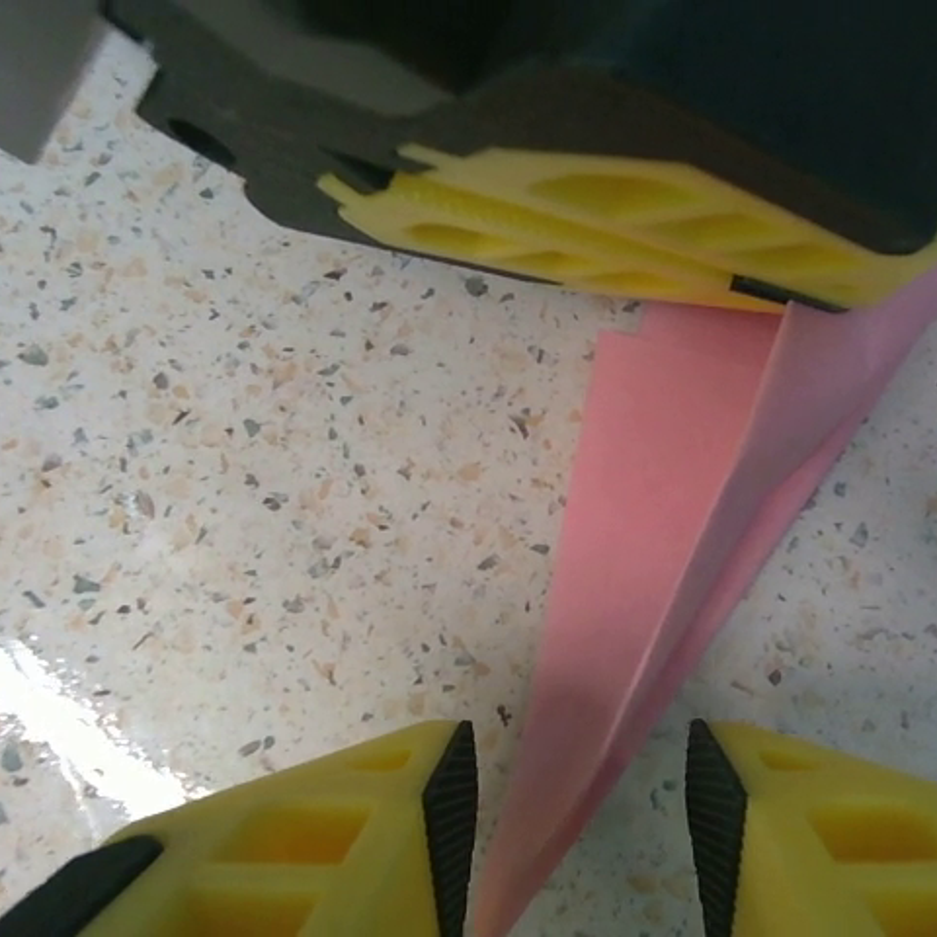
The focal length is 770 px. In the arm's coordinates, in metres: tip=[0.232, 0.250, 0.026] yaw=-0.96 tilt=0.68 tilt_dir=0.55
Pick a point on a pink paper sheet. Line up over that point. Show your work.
Pink paper sheet: pixel (721, 414)
Spot straight below the gripper: (575, 742)
Error right in the picture ~ 0.024 m
Error up in the picture ~ 0.049 m
Picture right, in the arm's axes = (cos(yaw), sin(yaw)) = (cos(-0.96), sin(-0.96)) = (0.574, -0.819)
Picture up, in the arm's axes = (-sin(yaw), cos(yaw)) = (0.819, 0.574)
Move = error right * picture right + error up * picture up = 0.024 * (0.574, -0.819) + 0.049 * (0.819, 0.574) = (0.054, 0.008) m
Goal = tip + move = (0.232, 0.250) + (0.054, 0.008) = (0.286, 0.258) m
Distance to move = sqrt(0.054**2 + 0.008**2) = 0.055 m
Lined up to begin with (within 0.02 m)? 0.055 >= 0.02, so no
